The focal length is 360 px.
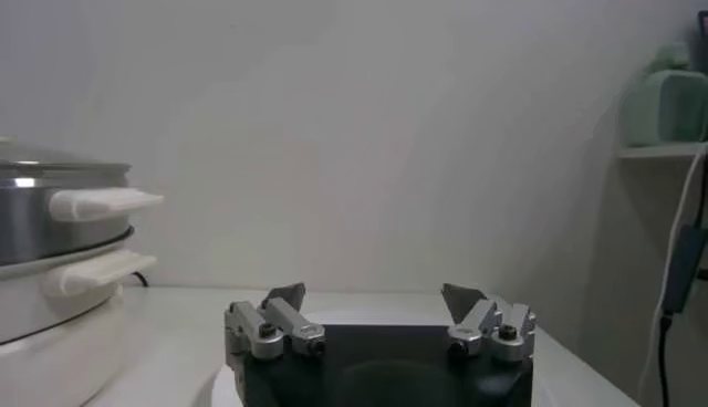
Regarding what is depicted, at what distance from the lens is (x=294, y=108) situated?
0.629 m

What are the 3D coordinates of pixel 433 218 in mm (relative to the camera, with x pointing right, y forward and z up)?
(136, 660, -24)

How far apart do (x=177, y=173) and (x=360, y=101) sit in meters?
0.344

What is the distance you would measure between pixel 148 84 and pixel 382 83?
403 mm

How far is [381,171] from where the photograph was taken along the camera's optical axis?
0.646m

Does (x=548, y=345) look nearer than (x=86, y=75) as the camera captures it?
Yes

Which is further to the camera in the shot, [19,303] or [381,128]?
[381,128]

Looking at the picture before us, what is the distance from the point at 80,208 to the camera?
0.288 m

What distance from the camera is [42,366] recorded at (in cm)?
28.5

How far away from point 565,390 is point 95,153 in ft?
2.545

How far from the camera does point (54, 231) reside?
0.946 ft

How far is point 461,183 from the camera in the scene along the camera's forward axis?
25.81 inches

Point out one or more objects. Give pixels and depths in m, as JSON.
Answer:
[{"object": "shelf", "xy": [664, 148], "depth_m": 0.580}]

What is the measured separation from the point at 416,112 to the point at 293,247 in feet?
1.064

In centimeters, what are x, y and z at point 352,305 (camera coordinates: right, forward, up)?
(-0.9, 59.8, -16.6)

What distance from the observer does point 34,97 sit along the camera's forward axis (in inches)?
24.05

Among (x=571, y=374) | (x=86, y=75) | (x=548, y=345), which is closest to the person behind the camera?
(x=571, y=374)

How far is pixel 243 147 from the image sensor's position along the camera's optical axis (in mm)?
635
